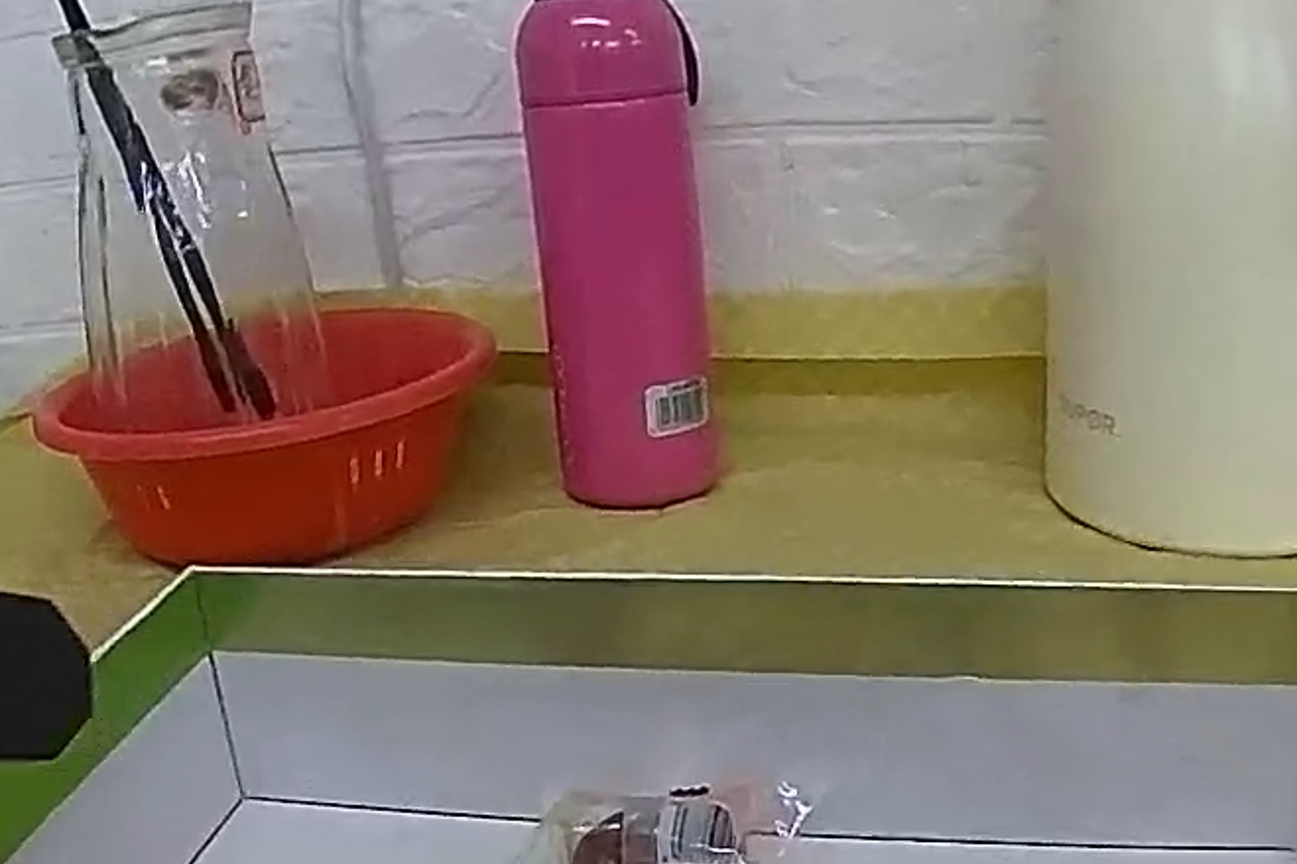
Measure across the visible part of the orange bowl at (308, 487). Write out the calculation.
True size ≈ 14.3 cm
Edges: (97, 491), (464, 399)
Apparent size = √((464 − 97)² + (491 − 399)²) = 378 px
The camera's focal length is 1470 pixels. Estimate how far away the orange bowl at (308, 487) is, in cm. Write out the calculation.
Depth = focal length × true size / apparent size = 1470 × 14.3 / 378 = 55.6 cm
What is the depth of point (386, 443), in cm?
53.3
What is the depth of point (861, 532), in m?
0.53
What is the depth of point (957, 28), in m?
0.54
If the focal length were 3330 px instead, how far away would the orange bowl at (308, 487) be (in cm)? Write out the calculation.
Depth = focal length × true size / apparent size = 3330 × 14.3 / 378 = 126.0 cm
